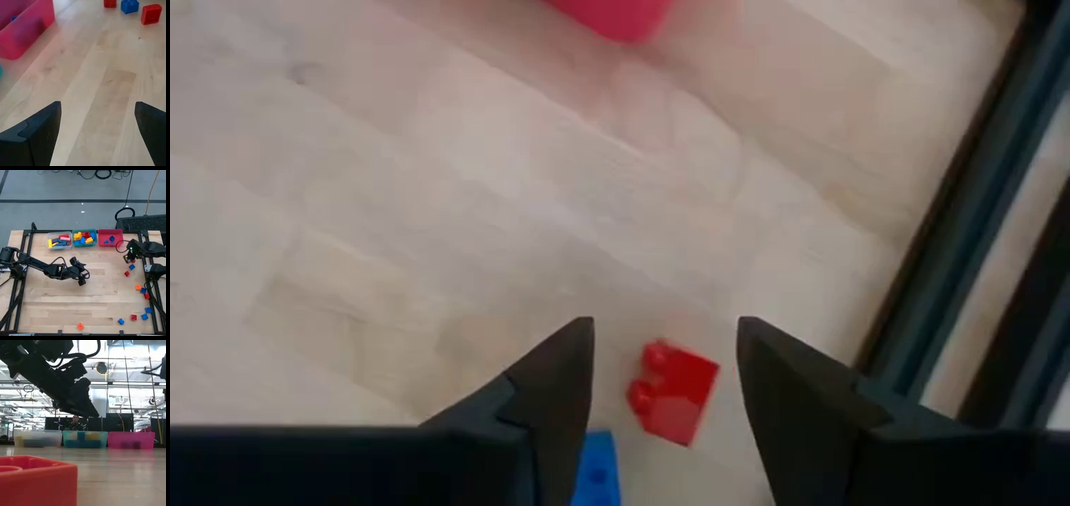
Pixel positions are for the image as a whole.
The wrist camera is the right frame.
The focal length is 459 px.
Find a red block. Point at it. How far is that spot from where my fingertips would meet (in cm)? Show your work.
Where the fingertips would meet: pixel (666, 333), depth ≈ 10.9 cm
Red block: pixel (672, 390), depth ≈ 17.7 cm
Ahead = object depth - fingertip depth = 17.7 - 10.9 = 6.8 cm
Right of the fingertips ≈ 0.9 cm
Down from the fingertips ≈ 3.4 cm
Total distance = √(ahead² + right² + down²) = √(6.8² + 0.9² + 3.4²) = 7.7 cm
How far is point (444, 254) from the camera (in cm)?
18.6
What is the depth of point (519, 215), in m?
0.19
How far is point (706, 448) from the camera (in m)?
0.19
